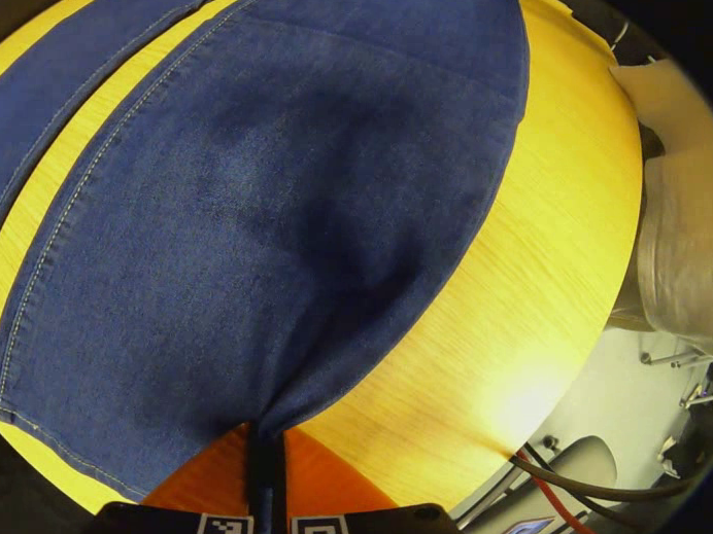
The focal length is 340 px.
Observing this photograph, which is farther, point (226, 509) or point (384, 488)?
point (384, 488)

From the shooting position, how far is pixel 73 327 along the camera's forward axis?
0.311ft

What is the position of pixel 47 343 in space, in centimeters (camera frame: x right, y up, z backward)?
(-13.0, -3.5, -9.1)

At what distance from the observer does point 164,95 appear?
4.44 inches

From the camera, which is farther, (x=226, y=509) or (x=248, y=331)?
(x=248, y=331)

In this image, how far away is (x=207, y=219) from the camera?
108 millimetres

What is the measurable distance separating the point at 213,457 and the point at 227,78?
170 millimetres

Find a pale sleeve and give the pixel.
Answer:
[697, 239]

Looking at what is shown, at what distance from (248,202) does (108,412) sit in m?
0.112

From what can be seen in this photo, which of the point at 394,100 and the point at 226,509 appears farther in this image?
the point at 394,100

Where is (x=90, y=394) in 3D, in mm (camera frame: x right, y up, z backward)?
(-106, -59, -92)

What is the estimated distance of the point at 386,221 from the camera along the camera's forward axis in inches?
4.60

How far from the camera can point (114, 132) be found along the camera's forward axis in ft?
0.355

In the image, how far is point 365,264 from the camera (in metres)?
0.115

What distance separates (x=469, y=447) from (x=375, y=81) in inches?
7.07

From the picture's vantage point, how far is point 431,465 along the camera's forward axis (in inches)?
4.39

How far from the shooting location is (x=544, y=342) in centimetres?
12.6

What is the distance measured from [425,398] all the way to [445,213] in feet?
0.257
